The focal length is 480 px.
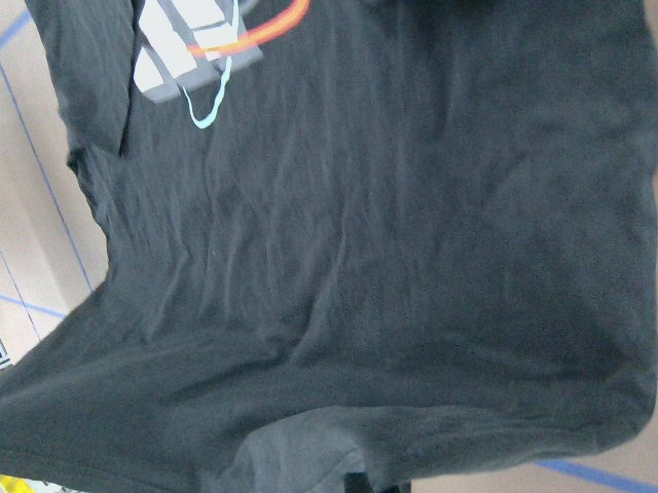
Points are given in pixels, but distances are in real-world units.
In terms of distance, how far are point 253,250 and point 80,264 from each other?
349 millimetres

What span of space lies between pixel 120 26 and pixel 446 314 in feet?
1.197

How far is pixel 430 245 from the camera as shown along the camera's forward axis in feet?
1.018

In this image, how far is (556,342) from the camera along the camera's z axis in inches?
10.43

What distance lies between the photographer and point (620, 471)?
0.850ft

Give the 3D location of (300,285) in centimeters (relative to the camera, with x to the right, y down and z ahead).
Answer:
(-2.6, 3.5, 42.0)

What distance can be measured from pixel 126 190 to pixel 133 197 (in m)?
0.014

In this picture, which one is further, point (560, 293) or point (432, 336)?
point (432, 336)

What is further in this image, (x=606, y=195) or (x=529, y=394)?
(x=529, y=394)

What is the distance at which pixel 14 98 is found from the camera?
0.618 meters

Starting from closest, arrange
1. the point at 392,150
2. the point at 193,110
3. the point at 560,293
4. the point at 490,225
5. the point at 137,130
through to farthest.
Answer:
the point at 560,293, the point at 490,225, the point at 392,150, the point at 193,110, the point at 137,130

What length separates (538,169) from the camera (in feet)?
0.850

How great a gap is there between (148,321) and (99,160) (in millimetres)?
188

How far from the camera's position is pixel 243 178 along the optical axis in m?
0.449

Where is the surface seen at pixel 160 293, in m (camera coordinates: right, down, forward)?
(-0.202, 0.058, 0.566)

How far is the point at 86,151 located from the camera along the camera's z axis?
515mm

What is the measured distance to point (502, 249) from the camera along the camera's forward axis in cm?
27.9

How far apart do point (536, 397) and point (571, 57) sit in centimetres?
18.4

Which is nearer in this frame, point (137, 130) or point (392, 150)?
point (392, 150)

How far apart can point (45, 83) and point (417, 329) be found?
514 millimetres

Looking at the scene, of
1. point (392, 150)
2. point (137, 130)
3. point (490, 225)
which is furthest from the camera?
point (137, 130)

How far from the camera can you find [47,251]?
73.9 cm

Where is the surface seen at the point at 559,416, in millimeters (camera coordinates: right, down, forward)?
(131, 98, 271)
